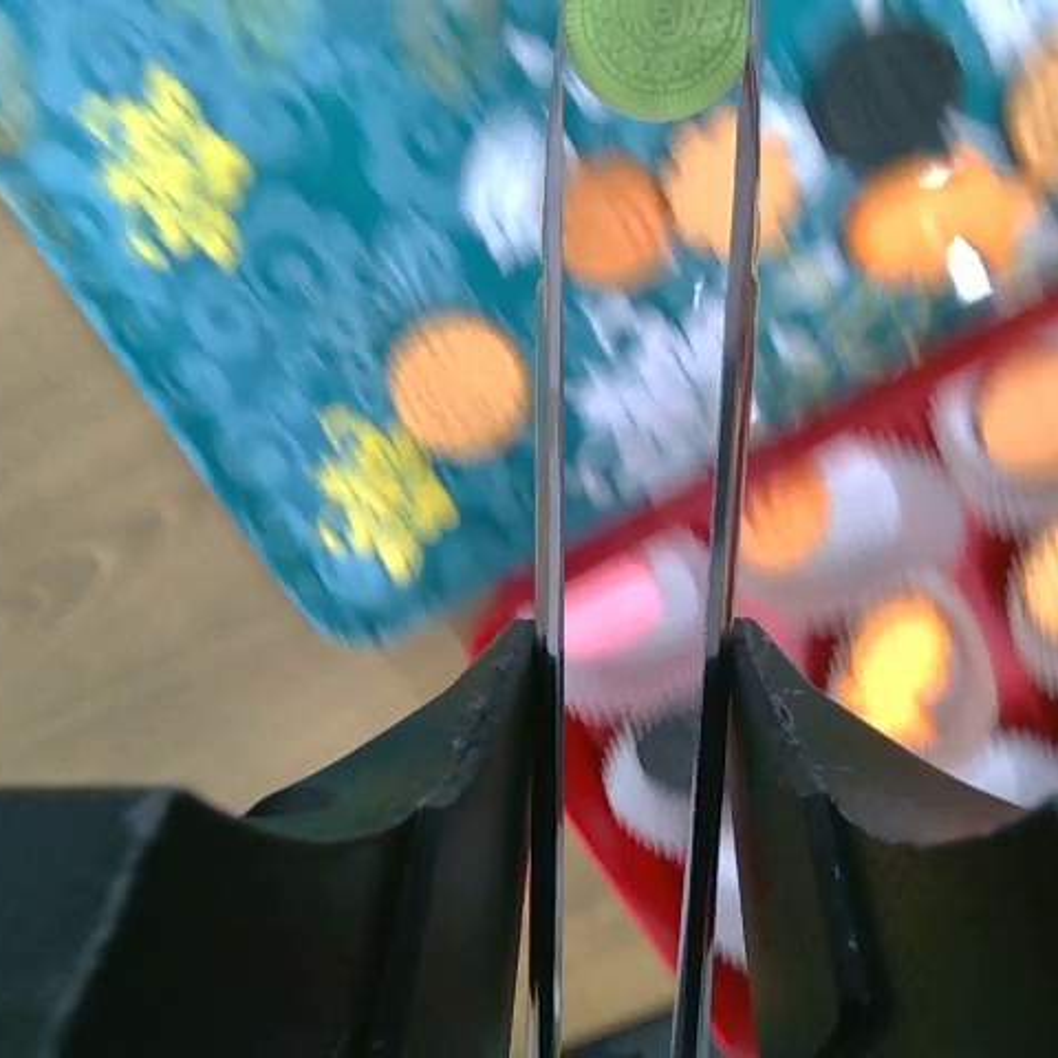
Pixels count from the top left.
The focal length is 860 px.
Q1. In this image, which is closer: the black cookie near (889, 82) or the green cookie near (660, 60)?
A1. The green cookie.

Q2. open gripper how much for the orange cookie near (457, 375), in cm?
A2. Around 4.7 centimeters.

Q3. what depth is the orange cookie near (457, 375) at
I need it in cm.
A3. Around 29.5 centimeters.

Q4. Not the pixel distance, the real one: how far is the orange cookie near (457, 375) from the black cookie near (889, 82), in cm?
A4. Around 16.6 centimeters.

